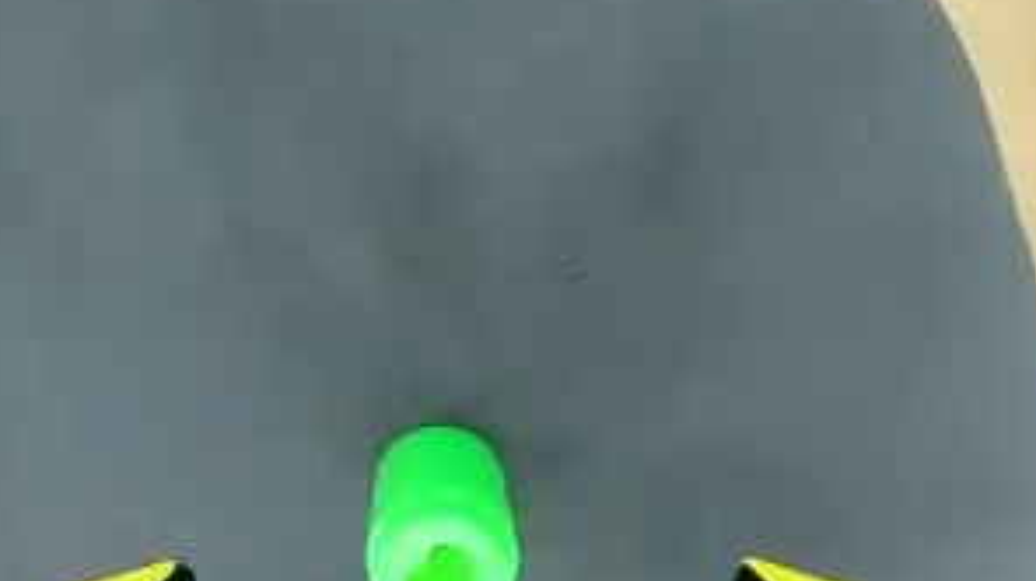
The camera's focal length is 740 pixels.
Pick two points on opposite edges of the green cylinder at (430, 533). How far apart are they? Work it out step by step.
True span ≈ 2.5 cm
Edge pixels: (365, 533), (519, 533)
Span in the image = 519 - 365 = 154 px
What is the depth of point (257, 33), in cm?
15.2
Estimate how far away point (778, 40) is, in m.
0.159
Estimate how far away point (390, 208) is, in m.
0.156
